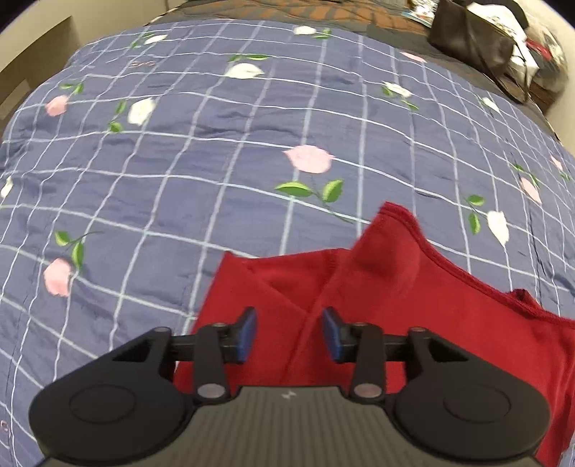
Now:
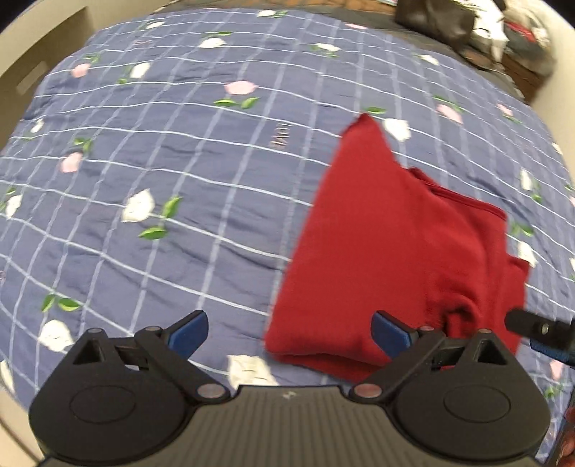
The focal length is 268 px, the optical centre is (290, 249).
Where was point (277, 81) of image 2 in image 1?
[360, 150]
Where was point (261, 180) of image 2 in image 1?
hidden
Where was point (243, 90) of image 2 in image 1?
[316, 165]
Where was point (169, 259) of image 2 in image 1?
out of view
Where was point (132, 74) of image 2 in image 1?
[130, 117]
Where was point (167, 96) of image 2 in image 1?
[193, 165]
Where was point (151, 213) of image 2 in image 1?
hidden
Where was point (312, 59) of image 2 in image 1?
[392, 111]
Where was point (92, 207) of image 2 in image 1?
hidden
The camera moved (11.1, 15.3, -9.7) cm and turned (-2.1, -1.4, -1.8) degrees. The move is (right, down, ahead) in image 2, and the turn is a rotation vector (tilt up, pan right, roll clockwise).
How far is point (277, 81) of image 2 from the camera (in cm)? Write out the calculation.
Same point in image 1: (360, 150)
Lens distortion: too large to triangulate
Depth by eye: about 37.3 cm
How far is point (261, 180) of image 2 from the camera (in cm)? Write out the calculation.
Same point in image 1: hidden, so can't triangulate
Depth by eye: about 30.0 cm
